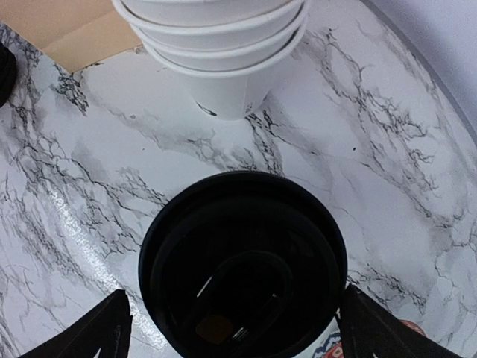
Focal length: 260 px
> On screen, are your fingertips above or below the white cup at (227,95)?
The fingertips appear below the white cup at (227,95) in the image.
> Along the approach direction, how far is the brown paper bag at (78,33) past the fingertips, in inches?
About 6.1 in, forward only.
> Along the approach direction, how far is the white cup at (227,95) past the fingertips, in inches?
About 3.5 in, forward only.
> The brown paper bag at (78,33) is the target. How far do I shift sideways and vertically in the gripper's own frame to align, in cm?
You'd move 13.8 cm to the left and 12.6 cm up.
